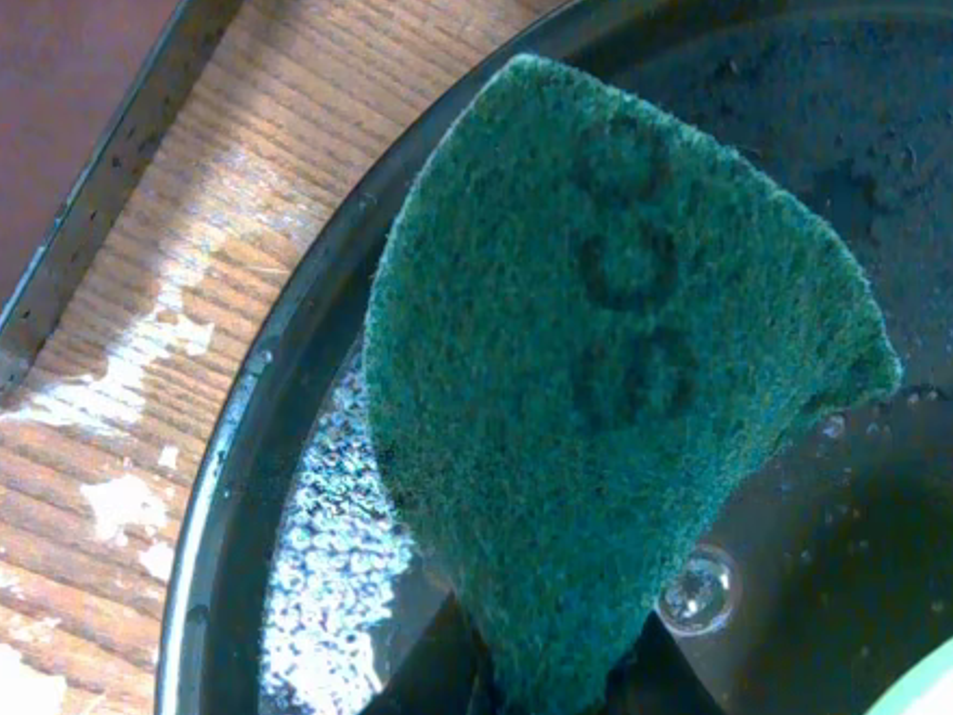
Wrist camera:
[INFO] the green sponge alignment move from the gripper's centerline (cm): 0.9 to the right / 4.3 up
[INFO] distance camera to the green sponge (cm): 7.1
